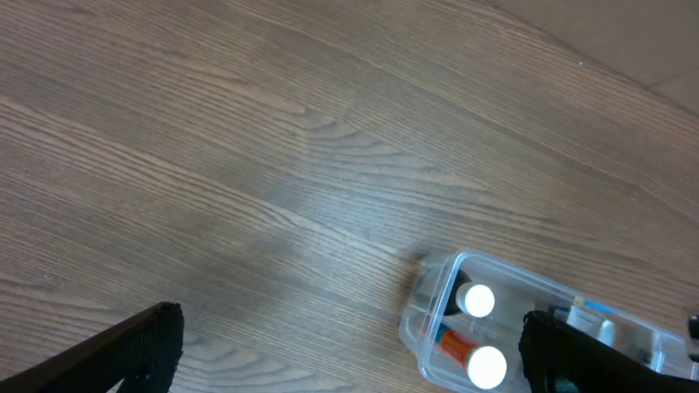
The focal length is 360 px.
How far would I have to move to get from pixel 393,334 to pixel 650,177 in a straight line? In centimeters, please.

I get 45.9 centimeters.

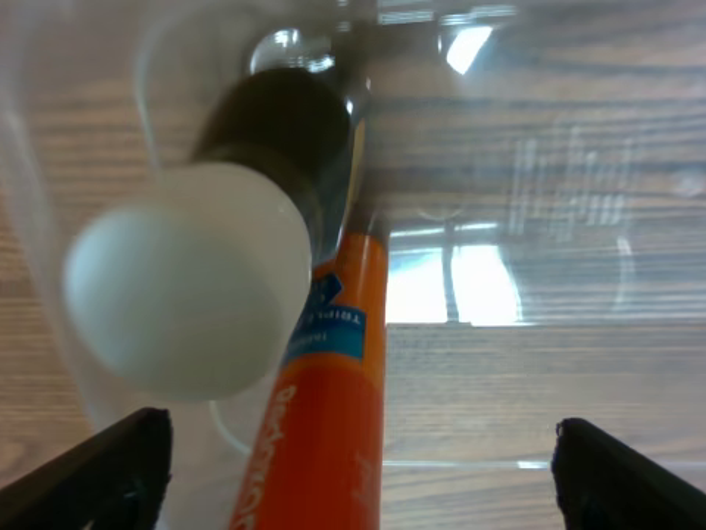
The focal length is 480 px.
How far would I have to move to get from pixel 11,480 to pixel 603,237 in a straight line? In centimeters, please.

I get 30.7 centimeters.

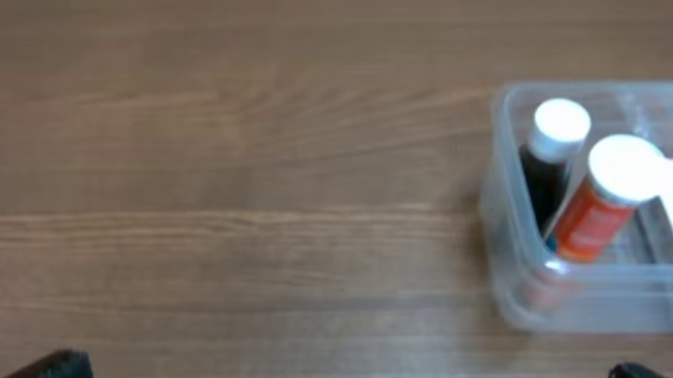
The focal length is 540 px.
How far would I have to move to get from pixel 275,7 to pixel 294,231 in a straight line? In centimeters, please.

I get 25.8 centimeters.

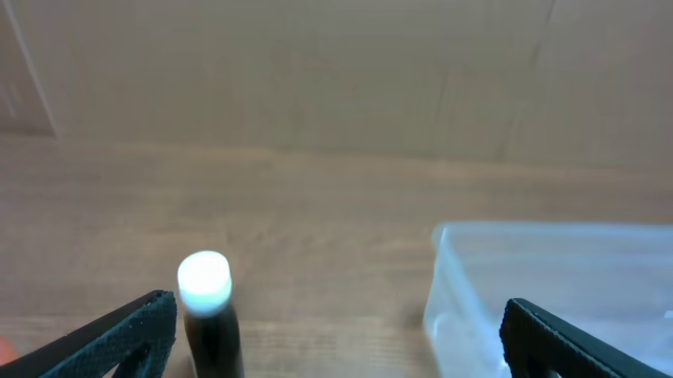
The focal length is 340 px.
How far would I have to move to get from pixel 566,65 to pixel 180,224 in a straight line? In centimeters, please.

I get 65.7 centimeters.

